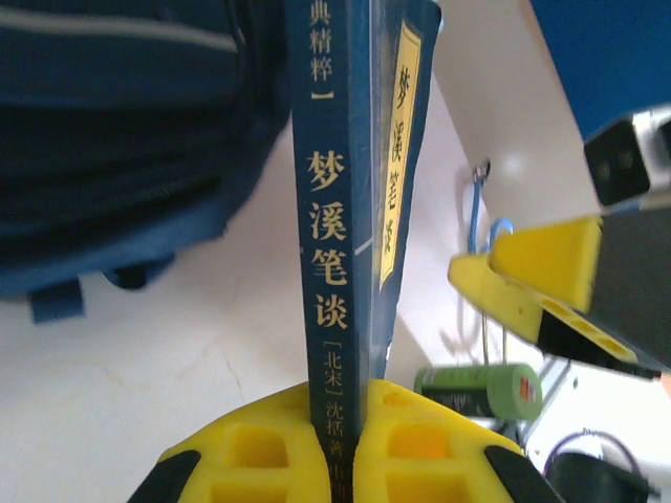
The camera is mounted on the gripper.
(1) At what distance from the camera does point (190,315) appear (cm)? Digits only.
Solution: 29.0
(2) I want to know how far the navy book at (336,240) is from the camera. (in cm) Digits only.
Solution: 6.2
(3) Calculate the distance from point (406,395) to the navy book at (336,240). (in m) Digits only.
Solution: 0.039
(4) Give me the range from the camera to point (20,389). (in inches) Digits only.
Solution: 8.7
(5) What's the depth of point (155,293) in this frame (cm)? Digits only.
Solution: 27.8
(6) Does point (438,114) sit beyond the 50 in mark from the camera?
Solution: Nope.
